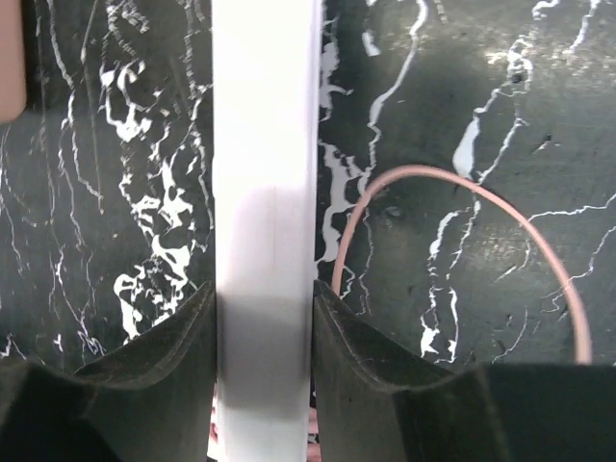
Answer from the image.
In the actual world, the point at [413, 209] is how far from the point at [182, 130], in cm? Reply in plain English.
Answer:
As the crow flies, the point at [413, 209] to the point at [182, 130] is 13.0 centimetres.
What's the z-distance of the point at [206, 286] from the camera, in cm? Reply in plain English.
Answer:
From the lens, the point at [206, 286] is about 13.1 centimetres away.
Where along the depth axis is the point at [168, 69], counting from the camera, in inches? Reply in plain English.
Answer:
The camera sees the point at [168, 69] at a depth of 8.5 inches.
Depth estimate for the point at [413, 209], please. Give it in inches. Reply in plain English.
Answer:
From where the picture was taken, the point at [413, 209] is about 8.2 inches away.
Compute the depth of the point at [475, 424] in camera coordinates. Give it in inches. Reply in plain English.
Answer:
The z-distance from the camera to the point at [475, 424] is 1.5 inches.
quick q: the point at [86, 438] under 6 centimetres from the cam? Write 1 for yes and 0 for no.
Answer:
1
